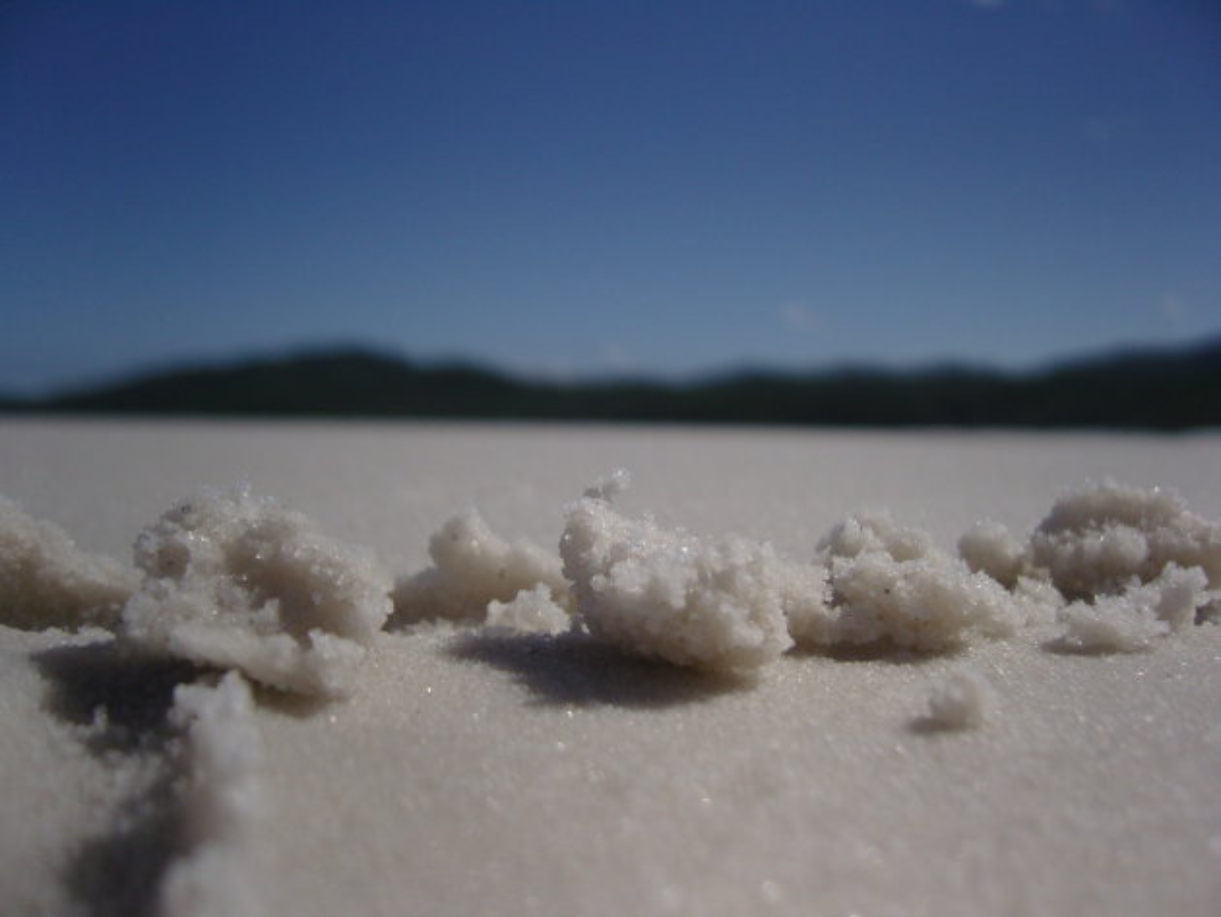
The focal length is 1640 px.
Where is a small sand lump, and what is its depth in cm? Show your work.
Position in the image: (256, 594)
Endpoints: (136, 559), (378, 629)
Apparent size = √((378 − 136)² + (629 − 559)²) = 252 px
Physical size ≈ 1.9 cm
Distance = focal length × physical size ÷ apparent size = 1640 × 1.9 ÷ 252 = 12.4 cm
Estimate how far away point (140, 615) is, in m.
0.12
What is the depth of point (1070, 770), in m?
0.11
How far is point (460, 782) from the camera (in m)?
0.11
